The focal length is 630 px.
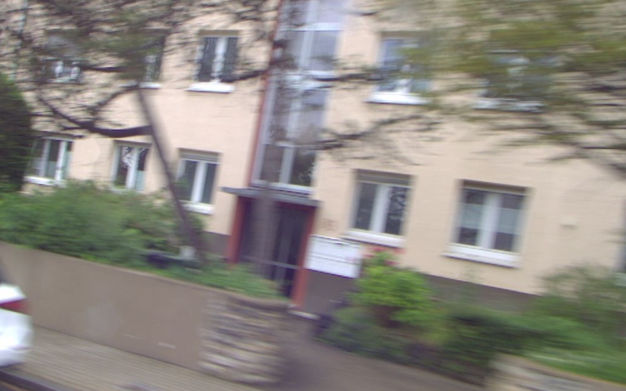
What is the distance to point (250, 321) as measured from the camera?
6685 mm

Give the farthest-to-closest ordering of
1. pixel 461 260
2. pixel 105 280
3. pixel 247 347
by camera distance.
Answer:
pixel 461 260
pixel 105 280
pixel 247 347

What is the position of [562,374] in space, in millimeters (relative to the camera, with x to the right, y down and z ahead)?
(2016, 1419, 5351)

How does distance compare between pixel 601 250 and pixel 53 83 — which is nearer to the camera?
pixel 53 83

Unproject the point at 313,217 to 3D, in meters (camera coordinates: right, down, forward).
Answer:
(-0.02, 0.48, 13.70)

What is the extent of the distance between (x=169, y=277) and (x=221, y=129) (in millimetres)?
7748

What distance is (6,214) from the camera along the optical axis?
8.61 m

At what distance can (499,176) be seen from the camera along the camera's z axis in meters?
12.4

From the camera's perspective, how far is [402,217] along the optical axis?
521 inches

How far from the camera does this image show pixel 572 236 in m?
11.8

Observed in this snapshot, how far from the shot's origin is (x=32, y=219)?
8.60 m

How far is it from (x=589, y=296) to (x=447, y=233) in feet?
9.45

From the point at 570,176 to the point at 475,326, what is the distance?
389 cm

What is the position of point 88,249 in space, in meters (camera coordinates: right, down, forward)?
(-3.06, 0.70, 8.32)

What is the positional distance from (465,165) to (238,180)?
4968 millimetres

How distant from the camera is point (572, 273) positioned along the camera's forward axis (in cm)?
1160

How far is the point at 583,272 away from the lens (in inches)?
411

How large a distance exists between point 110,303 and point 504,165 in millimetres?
7857

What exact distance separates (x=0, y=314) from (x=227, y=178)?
32.1 feet

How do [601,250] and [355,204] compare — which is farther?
[355,204]

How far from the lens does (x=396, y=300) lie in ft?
33.3

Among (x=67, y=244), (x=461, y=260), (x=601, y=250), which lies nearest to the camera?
(x=67, y=244)

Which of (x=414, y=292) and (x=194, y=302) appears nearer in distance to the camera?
(x=194, y=302)
